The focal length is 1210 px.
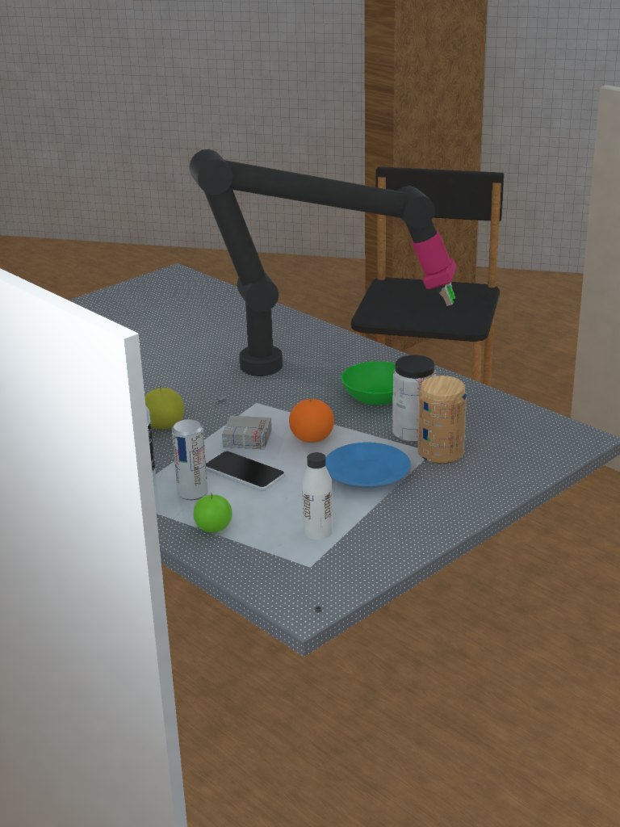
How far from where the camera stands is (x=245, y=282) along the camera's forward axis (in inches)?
95.66

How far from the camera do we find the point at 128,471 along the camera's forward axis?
1.41 m

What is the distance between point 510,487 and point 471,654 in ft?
3.72

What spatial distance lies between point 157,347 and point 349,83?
2967 mm

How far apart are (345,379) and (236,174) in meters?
0.45

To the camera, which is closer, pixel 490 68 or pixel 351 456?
pixel 351 456

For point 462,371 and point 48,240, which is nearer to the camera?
point 462,371

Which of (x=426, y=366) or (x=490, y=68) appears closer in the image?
(x=426, y=366)

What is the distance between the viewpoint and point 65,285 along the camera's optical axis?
543.3 centimetres

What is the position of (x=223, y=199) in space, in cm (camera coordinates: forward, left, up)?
(232.8, 16.7, 41.2)

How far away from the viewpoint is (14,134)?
577.2 centimetres

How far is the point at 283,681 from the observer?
9.999 ft

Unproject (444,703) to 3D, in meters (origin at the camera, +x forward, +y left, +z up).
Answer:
(2.961, -0.329, -0.709)

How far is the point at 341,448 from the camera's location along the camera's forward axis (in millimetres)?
2199

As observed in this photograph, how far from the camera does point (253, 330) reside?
97.73 inches

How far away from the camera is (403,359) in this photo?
2.23 meters

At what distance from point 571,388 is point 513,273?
1138 millimetres
